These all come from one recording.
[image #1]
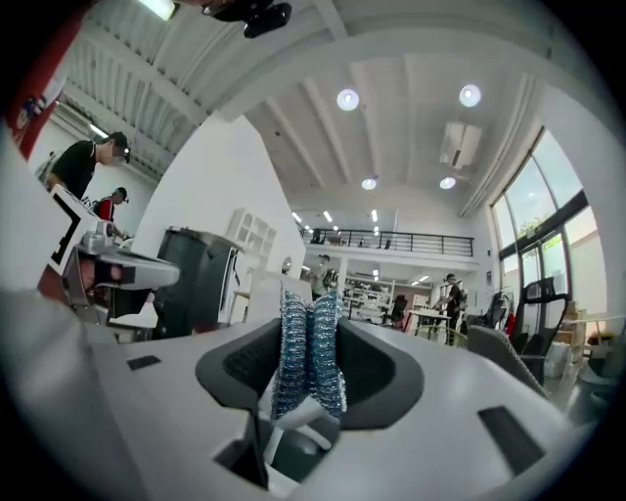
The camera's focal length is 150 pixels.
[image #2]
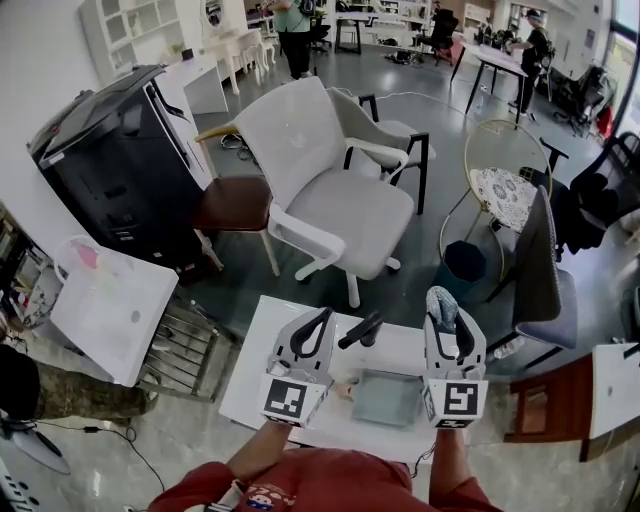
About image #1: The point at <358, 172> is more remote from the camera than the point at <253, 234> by 2.86m.
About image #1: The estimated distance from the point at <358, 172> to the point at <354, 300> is 4.98m.
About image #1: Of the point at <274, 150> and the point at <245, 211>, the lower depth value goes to the point at <245, 211>.
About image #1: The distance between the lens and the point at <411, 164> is 4.14m.
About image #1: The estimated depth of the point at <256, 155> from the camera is 2.57m.
